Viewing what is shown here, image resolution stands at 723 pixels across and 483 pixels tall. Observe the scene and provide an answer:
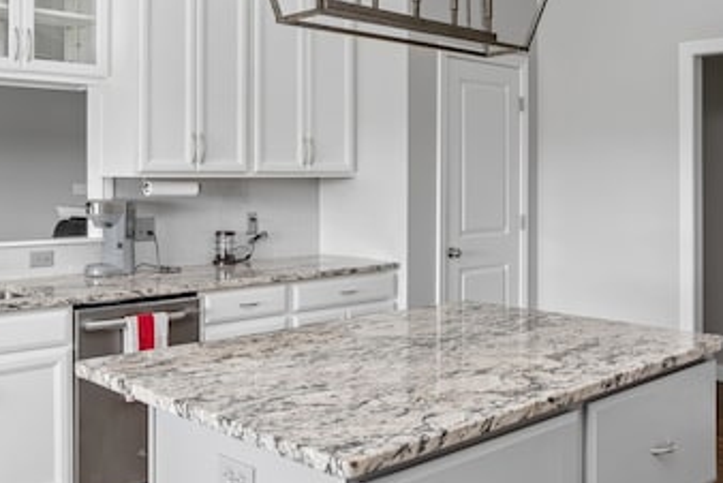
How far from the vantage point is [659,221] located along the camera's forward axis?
200 inches

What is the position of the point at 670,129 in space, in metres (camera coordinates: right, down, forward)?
(1.76, -0.66, 5.00)

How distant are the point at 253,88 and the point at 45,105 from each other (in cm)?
102

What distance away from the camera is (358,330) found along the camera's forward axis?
2580 millimetres

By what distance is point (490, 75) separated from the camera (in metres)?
5.11

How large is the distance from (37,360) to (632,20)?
154 inches

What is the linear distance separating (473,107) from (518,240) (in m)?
0.94

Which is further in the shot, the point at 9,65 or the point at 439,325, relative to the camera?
the point at 9,65

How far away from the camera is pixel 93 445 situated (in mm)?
3343

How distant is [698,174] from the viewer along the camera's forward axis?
497 cm

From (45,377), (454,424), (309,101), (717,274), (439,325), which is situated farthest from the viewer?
(717,274)

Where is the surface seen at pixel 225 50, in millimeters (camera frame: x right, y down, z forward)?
(-667, -940, 4010)

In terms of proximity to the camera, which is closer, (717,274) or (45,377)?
(45,377)

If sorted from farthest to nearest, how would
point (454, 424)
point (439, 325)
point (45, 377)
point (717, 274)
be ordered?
1. point (717, 274)
2. point (45, 377)
3. point (439, 325)
4. point (454, 424)

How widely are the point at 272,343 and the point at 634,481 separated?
0.98m

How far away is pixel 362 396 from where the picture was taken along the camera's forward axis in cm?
183

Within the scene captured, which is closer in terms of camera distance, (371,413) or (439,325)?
(371,413)

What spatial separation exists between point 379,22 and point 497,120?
331 centimetres

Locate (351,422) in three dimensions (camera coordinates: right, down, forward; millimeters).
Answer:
(-22, 341, 1632)

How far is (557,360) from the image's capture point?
2224mm

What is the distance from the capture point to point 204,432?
1806 millimetres

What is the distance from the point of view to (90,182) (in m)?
3.91

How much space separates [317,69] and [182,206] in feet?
3.40
